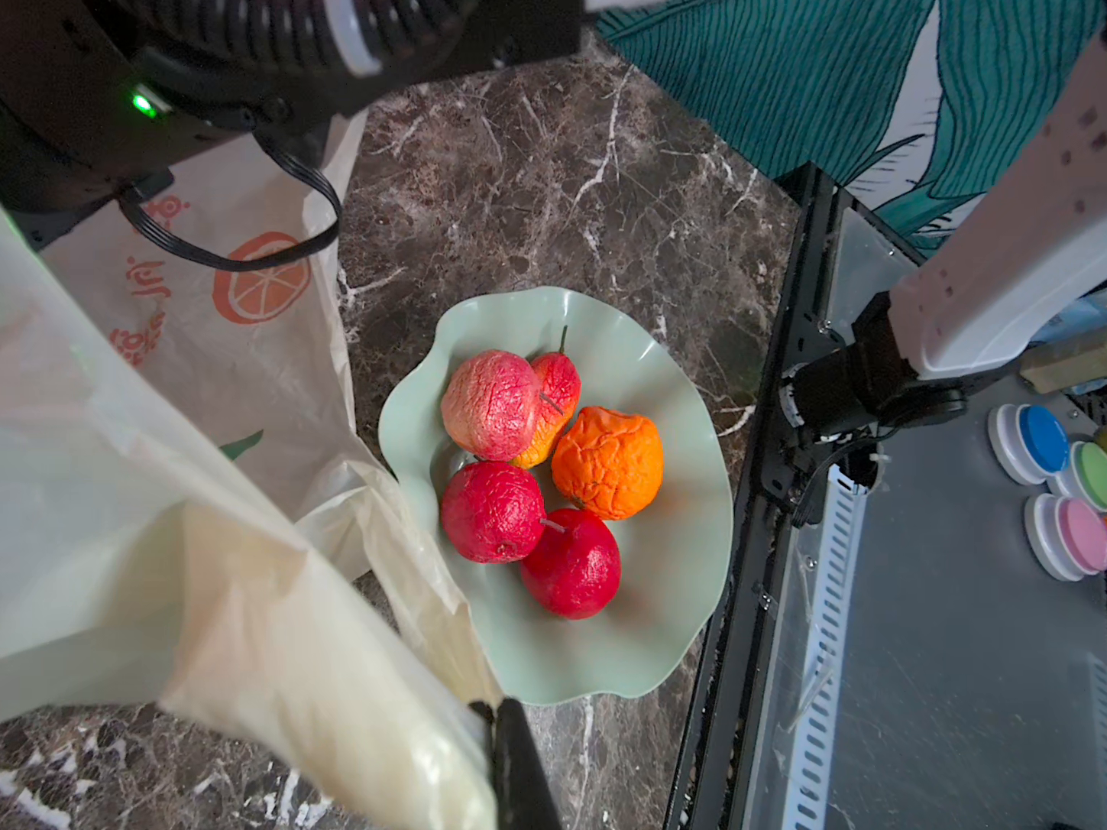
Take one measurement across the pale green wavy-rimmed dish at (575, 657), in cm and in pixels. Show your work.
Real span ≈ 22.8 cm
Opposite edges: (476, 297), (669, 675)
Span in pixels = √((669 - 476)² + (675 - 297)²) = 424 px
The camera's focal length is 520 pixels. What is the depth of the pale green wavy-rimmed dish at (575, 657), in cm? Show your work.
Distance from the camera = focal length × real span / span in pixels = 520 × 22.8 / 424 = 28.0 cm
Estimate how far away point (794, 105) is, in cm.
56.0
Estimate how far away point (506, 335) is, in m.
0.319
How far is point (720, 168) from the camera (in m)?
0.531
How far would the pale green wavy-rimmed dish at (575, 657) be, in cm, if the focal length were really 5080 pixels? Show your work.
Distance from the camera = focal length × real span / span in pixels = 5080 × 22.8 / 424 = 273.2 cm
